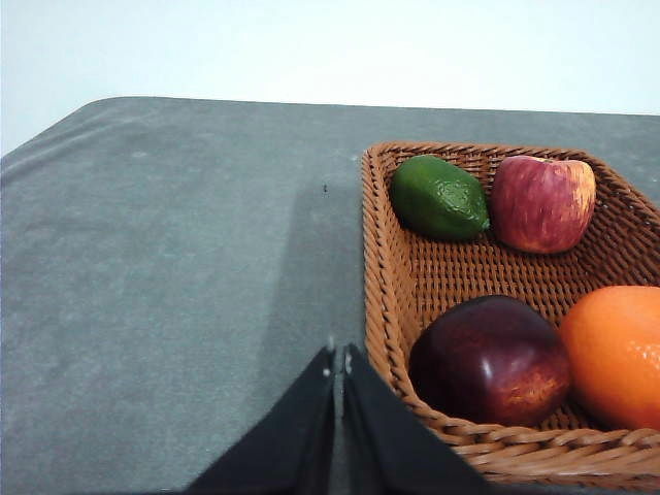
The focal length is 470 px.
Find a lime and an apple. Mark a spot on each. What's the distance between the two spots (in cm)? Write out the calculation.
Lime: pixel (438, 197), depth ≈ 34.4 cm
Apple: pixel (543, 202), depth ≈ 32.1 cm
Gap across the image ≈ 6.7 cm
Depth gap = 34.4 - 32.1 = 2.3 cm
Distance = sqrt(gap across the image^2 + depth gap^2) = sqrt(6.7^2 + 2.3^2) = 7.1 cm
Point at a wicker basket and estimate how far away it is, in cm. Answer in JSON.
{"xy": [397, 310], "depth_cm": 22.8}
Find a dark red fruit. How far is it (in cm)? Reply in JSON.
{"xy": [490, 361], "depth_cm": 19.4}
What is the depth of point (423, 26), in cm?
64.2
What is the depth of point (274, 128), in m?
0.63
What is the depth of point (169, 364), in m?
0.27
